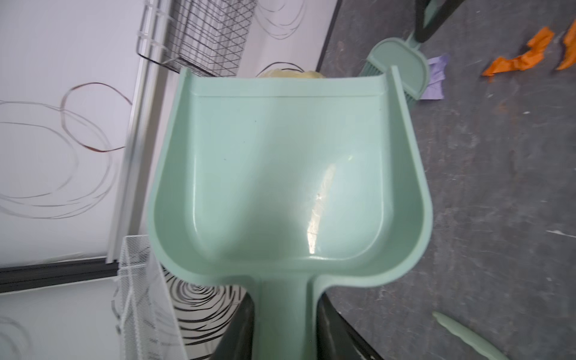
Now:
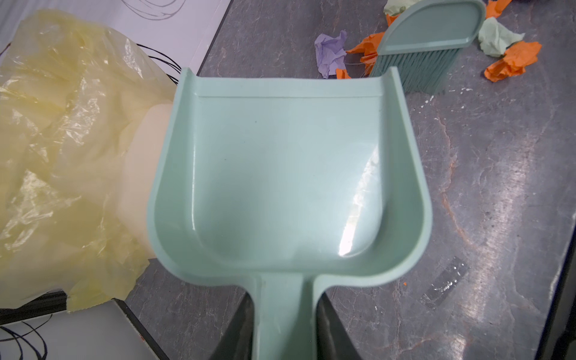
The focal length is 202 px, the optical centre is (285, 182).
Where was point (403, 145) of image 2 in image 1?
moved
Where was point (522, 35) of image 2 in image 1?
out of view
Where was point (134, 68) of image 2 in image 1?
hidden
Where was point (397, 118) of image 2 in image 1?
moved
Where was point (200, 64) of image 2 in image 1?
[318, 61]
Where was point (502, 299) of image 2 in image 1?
out of view
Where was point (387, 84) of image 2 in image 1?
moved
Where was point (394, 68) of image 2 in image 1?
moved
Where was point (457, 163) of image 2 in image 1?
out of view
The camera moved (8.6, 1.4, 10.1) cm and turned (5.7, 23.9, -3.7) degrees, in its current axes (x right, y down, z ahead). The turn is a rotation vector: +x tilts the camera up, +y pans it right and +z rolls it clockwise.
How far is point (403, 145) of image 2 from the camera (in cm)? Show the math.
In image 1: it moved, so can't triangulate
Depth: about 11.6 cm
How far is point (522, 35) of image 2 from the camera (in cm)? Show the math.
In image 1: out of view, so can't triangulate
Depth: about 27.9 cm
